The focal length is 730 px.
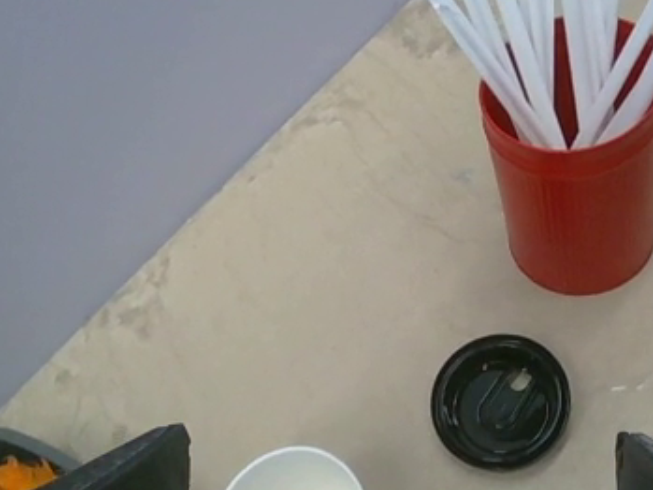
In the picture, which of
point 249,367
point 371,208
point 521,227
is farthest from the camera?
point 371,208

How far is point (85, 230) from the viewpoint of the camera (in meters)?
0.591

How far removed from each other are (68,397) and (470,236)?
334 mm

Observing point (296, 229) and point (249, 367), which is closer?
point (249, 367)

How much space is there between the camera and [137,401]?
564mm

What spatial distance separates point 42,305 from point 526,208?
37.8cm

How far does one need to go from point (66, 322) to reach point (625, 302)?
43.4cm

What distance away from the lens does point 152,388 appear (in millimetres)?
566

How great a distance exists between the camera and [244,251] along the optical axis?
0.612 meters

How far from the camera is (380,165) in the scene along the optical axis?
61.6 cm

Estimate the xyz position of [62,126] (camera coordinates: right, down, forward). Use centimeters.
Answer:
(-17.9, -8.0, 54.7)

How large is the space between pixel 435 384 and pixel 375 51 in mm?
352

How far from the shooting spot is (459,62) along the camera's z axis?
65.3 centimetres

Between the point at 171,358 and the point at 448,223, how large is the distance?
0.236m

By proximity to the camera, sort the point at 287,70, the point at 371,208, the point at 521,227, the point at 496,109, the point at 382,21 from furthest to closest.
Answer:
the point at 382,21 > the point at 287,70 > the point at 371,208 > the point at 521,227 > the point at 496,109

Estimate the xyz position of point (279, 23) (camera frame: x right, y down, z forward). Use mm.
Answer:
(-36, -180, 632)

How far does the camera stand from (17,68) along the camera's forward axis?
510 millimetres

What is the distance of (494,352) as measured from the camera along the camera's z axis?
46.6 centimetres

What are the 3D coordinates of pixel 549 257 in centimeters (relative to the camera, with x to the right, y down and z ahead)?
(14.6, 0.7, 46.6)

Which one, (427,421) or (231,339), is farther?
(231,339)

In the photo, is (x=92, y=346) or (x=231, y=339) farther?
(x=92, y=346)

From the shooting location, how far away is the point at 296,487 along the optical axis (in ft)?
1.397

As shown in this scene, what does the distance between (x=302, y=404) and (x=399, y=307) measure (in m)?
0.099
